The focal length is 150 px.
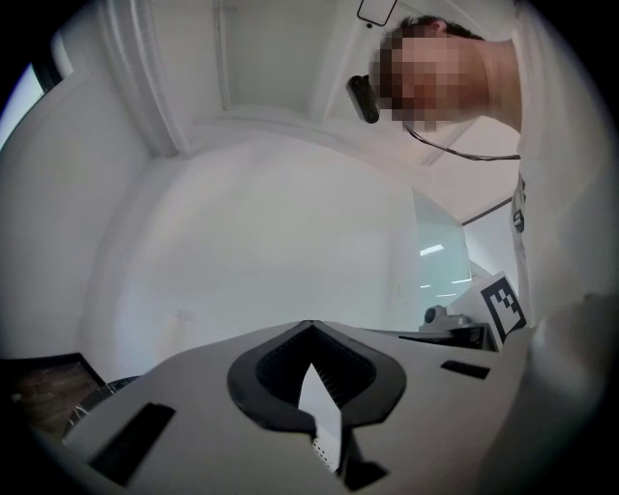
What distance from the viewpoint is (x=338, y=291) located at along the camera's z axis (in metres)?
0.793

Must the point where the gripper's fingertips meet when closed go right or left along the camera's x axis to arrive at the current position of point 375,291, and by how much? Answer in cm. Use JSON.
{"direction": "right", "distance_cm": 39.1}

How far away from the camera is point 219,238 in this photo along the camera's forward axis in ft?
2.483

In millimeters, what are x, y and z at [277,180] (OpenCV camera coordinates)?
(-232, -475, 944)

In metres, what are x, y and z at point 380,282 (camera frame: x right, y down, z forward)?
(0.440, 0.216, 0.854)

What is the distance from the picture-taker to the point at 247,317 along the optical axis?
0.665 metres

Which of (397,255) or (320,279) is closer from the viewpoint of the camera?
(320,279)

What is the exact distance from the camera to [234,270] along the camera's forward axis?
723 millimetres

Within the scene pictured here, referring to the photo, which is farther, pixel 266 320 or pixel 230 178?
pixel 230 178

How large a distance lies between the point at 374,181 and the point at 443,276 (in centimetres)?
97.6

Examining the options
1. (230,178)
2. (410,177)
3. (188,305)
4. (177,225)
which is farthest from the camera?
(410,177)

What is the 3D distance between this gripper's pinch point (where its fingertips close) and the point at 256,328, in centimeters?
70.7

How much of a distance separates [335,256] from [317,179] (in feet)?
1.919

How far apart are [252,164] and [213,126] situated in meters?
0.829

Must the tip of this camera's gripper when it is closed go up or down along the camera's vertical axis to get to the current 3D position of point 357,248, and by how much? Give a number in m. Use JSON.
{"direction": "up", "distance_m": 0.051}

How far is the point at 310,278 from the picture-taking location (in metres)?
0.786

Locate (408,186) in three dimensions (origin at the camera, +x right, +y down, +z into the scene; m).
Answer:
(0.933, -0.596, 1.174)

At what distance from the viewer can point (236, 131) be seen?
1055 mm

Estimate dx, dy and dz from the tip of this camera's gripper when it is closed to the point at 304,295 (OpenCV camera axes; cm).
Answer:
(-4.2, 19.6, 64.3)

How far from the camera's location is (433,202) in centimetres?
110.8

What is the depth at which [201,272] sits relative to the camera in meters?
0.683

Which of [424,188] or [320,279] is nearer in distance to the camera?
[320,279]

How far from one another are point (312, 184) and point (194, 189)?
0.835 meters

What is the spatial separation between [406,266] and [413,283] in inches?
5.33

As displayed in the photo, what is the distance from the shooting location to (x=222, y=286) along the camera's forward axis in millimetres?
686

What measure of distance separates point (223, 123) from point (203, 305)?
1.803m

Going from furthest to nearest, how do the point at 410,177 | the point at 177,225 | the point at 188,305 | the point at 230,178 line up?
the point at 410,177 > the point at 230,178 > the point at 177,225 > the point at 188,305
